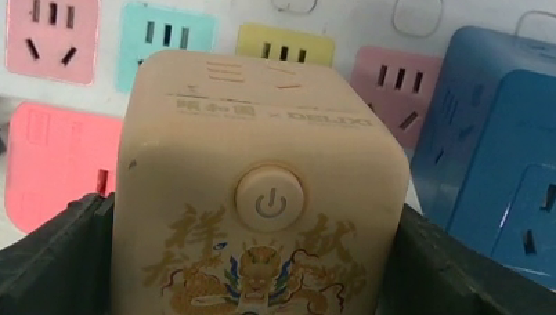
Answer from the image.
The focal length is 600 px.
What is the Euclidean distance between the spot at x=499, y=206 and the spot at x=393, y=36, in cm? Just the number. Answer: 7.3
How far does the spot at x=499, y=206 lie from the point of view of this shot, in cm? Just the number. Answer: 16.3
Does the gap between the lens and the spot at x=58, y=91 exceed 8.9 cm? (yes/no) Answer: Yes.
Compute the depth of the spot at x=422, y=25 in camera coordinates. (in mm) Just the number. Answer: 204
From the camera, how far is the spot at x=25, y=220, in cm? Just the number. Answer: 25.5
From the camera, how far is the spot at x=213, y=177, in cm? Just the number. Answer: 10.8
